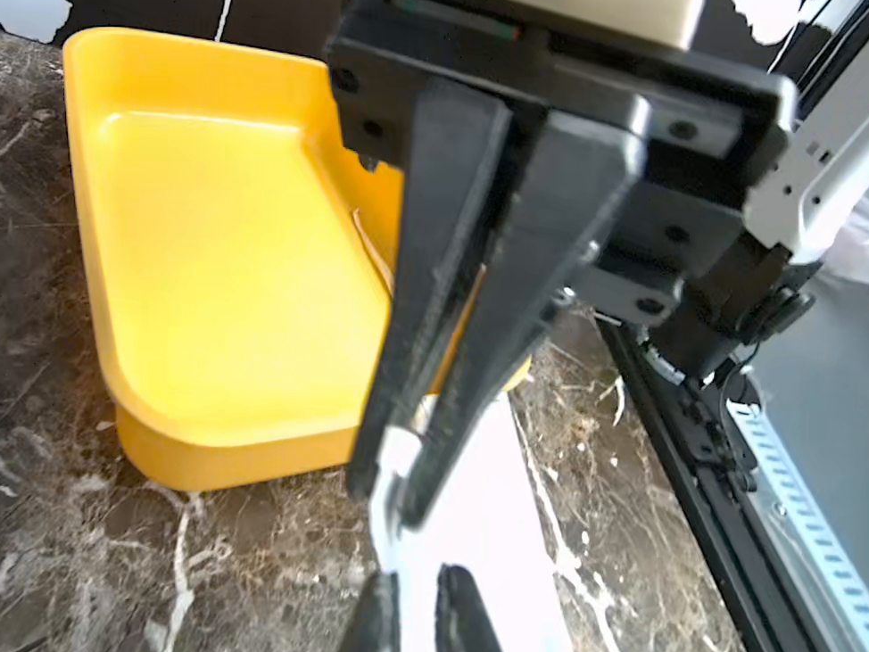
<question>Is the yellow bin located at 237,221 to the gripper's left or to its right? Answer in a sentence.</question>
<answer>To bring the tool in line with the yellow bin located at 237,221, nudge it left.</answer>
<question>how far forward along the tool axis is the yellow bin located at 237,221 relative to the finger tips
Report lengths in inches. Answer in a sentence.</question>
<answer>Moving straight along its axis, the tool tip reaches the level of the yellow bin located at 237,221 after 14.4 inches.</answer>
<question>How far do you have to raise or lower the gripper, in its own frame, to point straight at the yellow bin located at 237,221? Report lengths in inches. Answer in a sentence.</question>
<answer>The TCP, moving up or down in the gripper's frame to center on the yellow bin located at 237,221, needs to go 4.1 inches down.</answer>
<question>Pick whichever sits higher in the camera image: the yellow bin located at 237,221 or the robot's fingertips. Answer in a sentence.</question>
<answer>The yellow bin located at 237,221 is higher in the camera image.</answer>
